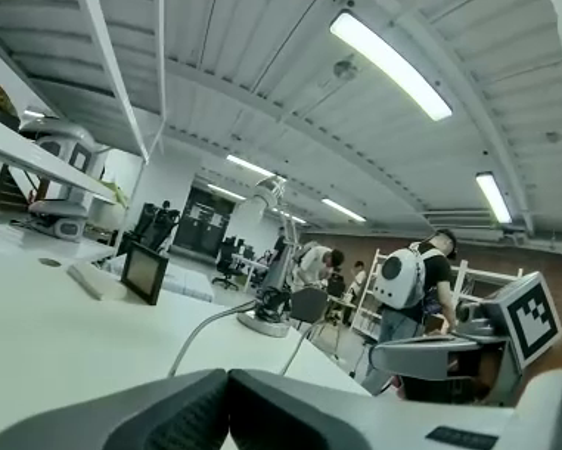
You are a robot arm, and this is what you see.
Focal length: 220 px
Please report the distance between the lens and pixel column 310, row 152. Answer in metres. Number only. 3.79
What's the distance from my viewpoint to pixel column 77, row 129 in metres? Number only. 0.74
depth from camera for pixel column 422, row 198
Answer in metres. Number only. 3.97
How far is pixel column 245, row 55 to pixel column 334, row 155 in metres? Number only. 1.86
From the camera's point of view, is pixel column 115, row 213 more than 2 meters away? Yes.
